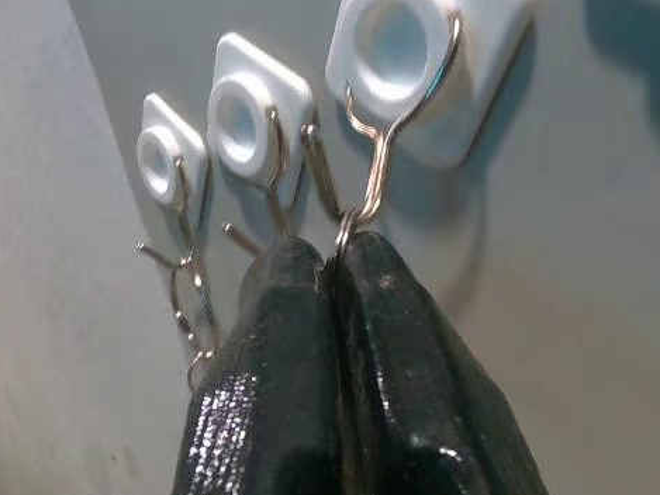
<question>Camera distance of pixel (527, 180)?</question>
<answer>4.3 inches</answer>
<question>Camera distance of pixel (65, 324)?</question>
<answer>17.5 inches</answer>
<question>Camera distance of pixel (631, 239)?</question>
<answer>3.9 inches</answer>
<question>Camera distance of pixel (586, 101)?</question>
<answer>3.8 inches</answer>
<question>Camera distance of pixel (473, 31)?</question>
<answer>4.0 inches</answer>
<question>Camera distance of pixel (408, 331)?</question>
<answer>2.8 inches</answer>
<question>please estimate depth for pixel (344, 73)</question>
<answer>5.1 inches</answer>
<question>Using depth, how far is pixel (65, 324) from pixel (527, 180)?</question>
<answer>16.6 inches</answer>
